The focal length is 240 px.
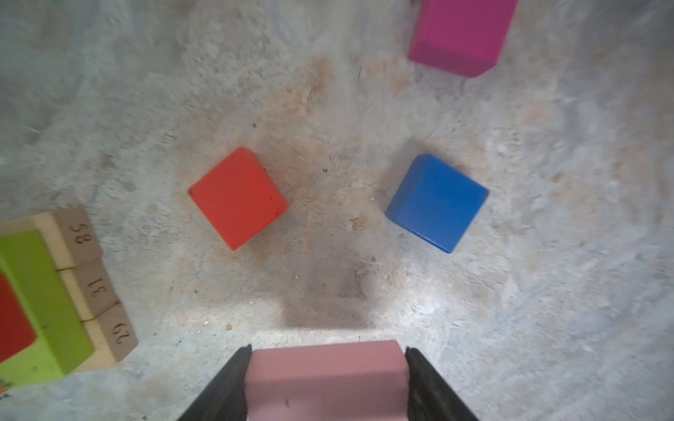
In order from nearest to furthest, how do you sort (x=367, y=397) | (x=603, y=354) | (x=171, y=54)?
(x=367, y=397) → (x=171, y=54) → (x=603, y=354)

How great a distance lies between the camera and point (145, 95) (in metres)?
0.102

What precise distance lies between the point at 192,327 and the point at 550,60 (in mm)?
202

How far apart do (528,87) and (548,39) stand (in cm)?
1.7

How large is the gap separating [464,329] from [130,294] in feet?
0.573

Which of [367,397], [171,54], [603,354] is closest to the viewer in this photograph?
[367,397]

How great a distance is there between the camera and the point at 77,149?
10.5 cm

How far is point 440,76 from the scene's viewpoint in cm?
9.9

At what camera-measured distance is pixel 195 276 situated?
12.1 centimetres

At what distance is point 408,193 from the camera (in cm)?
9.5

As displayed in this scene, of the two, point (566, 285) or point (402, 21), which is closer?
point (402, 21)

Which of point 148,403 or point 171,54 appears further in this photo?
point 148,403

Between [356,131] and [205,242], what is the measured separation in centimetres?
8.7

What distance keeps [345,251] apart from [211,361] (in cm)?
9.6

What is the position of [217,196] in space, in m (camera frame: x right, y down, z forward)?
(-0.044, -0.010, 0.095)

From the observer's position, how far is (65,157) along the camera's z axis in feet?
0.347

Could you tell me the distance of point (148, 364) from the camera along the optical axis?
135 millimetres

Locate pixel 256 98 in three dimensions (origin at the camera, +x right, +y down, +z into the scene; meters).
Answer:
(-0.030, -0.050, 0.102)

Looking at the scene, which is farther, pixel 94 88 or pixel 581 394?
pixel 581 394

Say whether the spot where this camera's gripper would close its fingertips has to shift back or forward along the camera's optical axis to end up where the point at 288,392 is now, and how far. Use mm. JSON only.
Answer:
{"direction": "back", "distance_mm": 18}

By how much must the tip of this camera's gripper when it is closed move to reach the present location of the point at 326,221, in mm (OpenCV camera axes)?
(0, -51, 19)

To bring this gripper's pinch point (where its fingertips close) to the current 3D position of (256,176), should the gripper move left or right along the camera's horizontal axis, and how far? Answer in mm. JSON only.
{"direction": "left", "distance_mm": 27}

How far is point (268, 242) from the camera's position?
0.116 metres

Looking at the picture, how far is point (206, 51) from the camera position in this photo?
0.323 feet

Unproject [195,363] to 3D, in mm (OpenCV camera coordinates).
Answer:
(-75, 74, 134)

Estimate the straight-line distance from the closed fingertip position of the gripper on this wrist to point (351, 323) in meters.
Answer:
0.034

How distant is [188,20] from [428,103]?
4.08 inches
